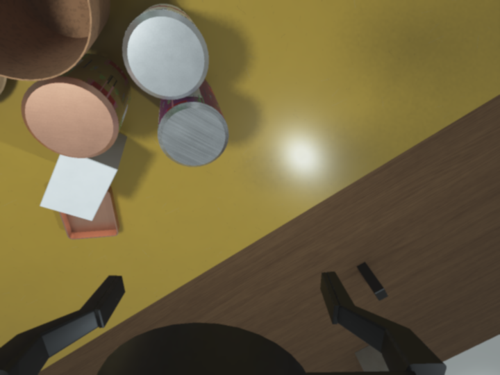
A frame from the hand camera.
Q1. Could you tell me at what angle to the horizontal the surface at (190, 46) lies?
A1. 0°

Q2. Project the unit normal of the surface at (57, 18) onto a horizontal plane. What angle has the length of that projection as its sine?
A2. 0°

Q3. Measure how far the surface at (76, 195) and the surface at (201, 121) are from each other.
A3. 167 millimeters

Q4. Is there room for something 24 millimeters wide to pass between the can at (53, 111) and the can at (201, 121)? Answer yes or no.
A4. Yes

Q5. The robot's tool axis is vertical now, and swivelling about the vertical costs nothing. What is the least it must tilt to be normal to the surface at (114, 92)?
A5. 90°

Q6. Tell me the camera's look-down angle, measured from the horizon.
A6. 53°

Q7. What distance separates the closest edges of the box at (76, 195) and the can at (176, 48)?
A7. 99 millimeters

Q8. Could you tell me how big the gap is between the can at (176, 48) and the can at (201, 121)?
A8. 4 millimeters

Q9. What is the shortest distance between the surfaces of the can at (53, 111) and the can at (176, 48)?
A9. 31 millimeters

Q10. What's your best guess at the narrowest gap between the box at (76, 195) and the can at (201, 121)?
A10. 61 millimeters

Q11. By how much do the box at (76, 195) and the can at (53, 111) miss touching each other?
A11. 5 millimeters

